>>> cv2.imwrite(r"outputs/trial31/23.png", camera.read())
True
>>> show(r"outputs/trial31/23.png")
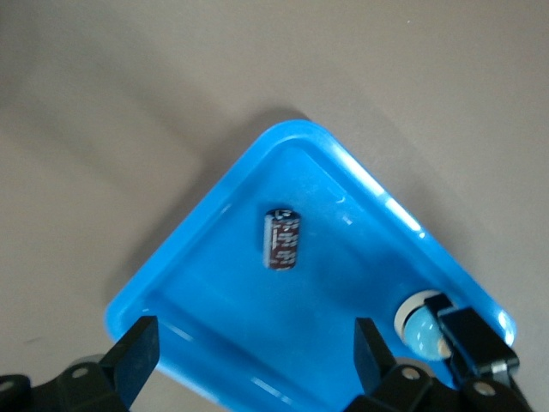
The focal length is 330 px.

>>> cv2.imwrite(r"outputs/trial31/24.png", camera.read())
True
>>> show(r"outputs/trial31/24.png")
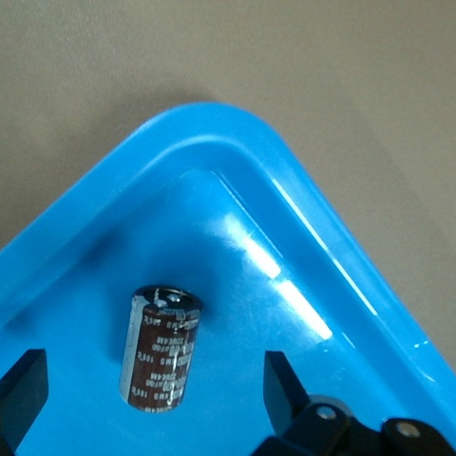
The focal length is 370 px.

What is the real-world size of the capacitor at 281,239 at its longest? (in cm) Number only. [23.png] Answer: 5
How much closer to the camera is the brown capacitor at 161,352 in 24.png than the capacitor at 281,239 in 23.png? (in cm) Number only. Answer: 13
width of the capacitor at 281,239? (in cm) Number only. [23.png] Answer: 3
